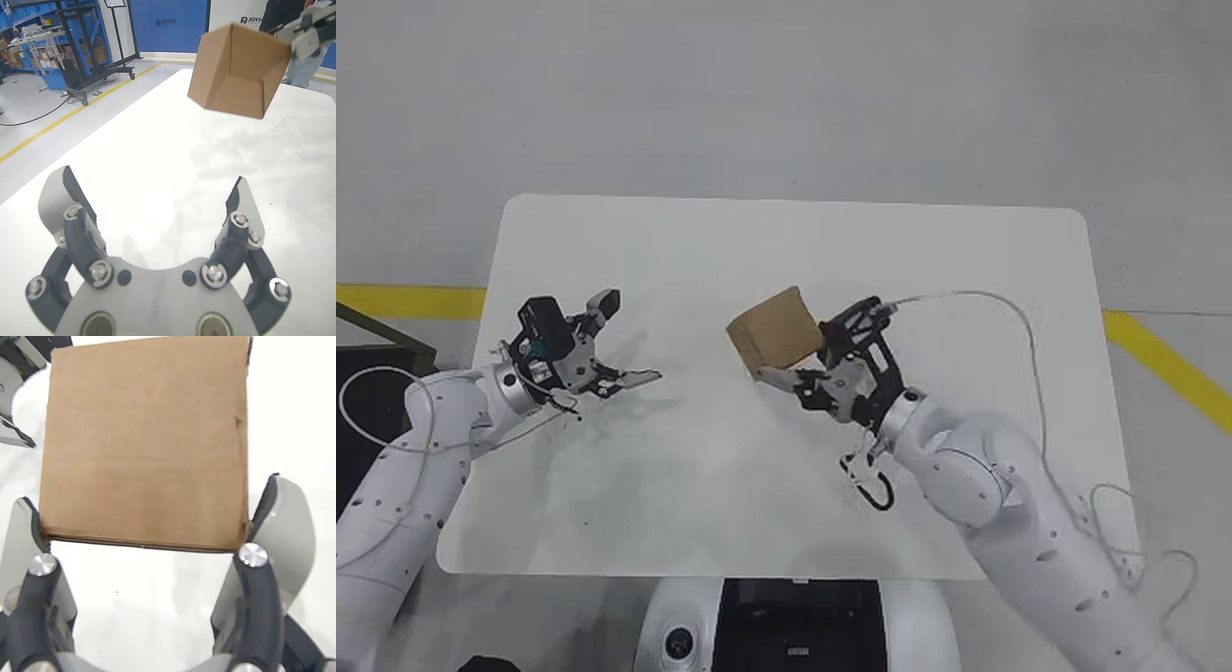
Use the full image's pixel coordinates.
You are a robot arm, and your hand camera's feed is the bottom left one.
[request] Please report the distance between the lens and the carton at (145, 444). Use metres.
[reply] 0.103
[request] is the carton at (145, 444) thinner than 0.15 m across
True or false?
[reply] True
